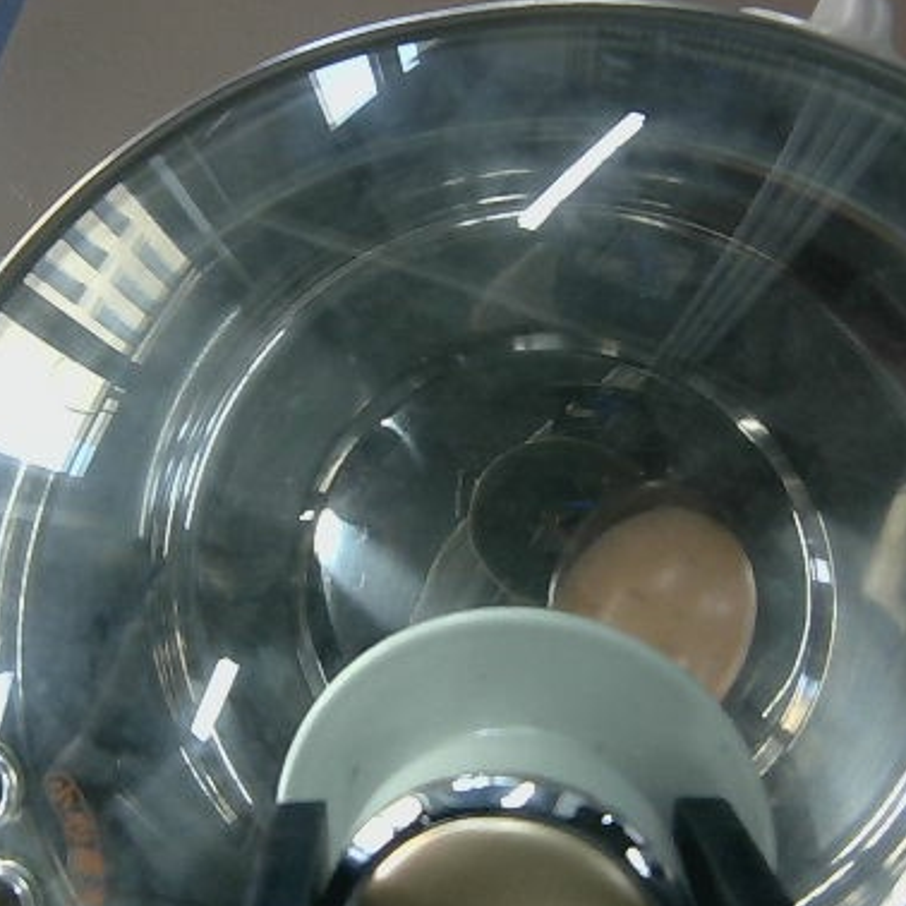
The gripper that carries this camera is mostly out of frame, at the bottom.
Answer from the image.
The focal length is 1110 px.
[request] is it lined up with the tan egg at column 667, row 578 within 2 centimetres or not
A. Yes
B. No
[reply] B. No
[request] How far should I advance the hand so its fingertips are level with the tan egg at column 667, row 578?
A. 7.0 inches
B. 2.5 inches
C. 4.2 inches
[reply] C. 4.2 inches
